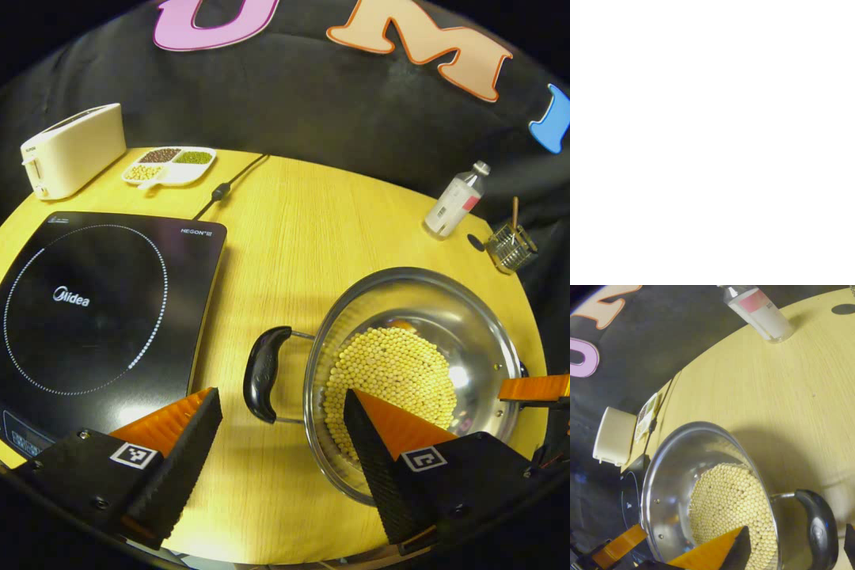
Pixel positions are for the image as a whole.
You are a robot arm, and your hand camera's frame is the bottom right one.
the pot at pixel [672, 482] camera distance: 31.5 centimetres
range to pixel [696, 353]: 54.5 centimetres
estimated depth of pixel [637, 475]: 43.4 centimetres
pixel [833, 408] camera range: 17.8 centimetres
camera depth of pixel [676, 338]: 48.5 centimetres
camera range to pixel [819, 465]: 16.6 centimetres
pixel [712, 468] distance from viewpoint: 29.3 centimetres
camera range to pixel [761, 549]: 17.9 centimetres
